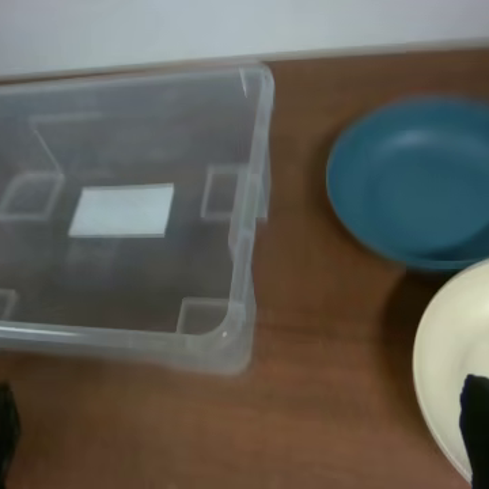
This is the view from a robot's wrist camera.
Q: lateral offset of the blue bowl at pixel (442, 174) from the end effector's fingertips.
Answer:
8.8 inches to the right
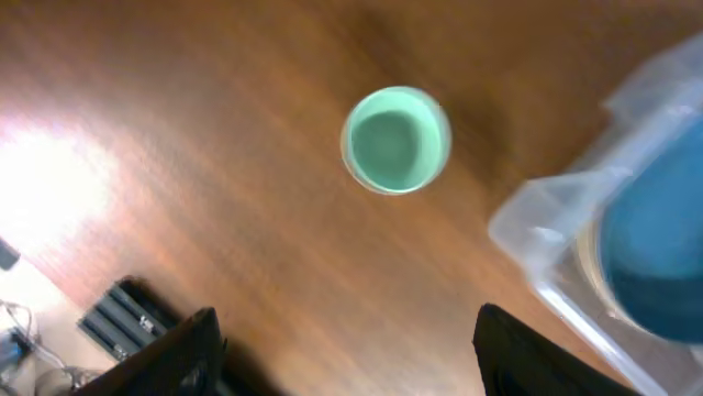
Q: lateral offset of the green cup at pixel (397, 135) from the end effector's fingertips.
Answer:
1.6 inches to the right
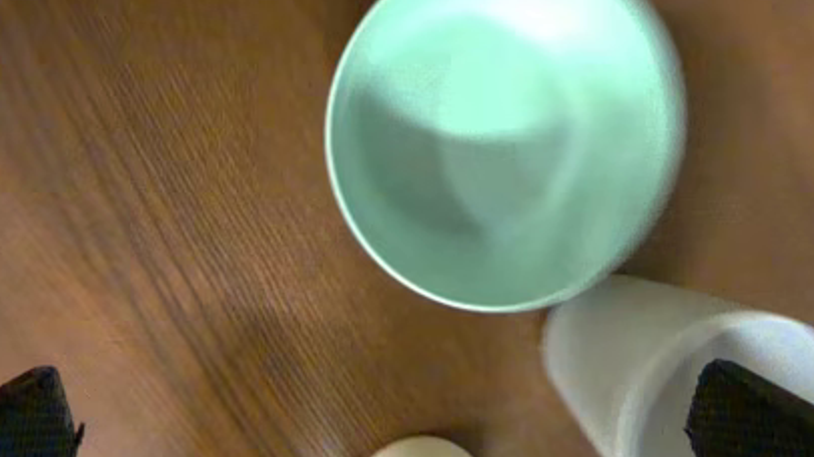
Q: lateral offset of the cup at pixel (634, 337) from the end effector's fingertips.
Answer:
3.2 inches to the right
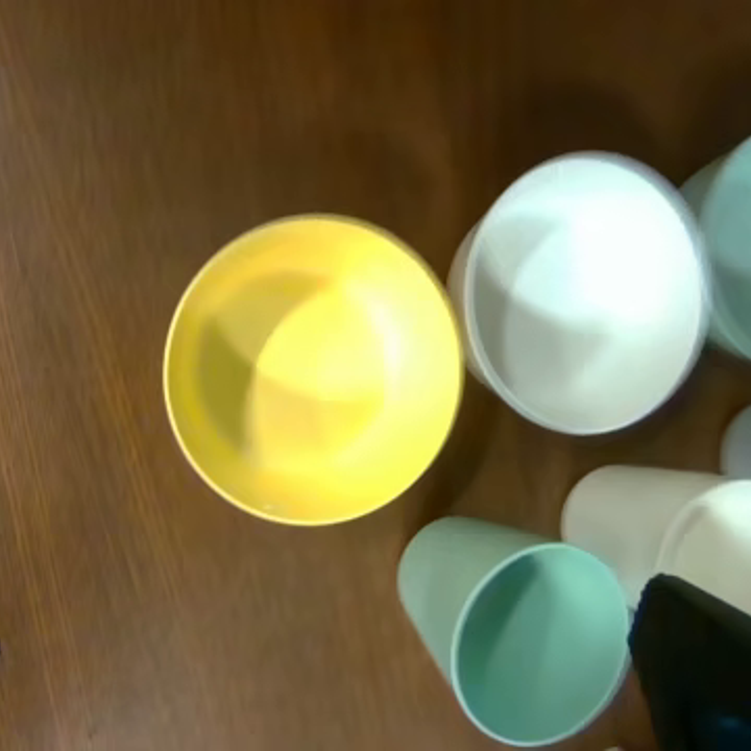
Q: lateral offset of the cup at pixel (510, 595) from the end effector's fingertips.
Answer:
3.5 inches to the right
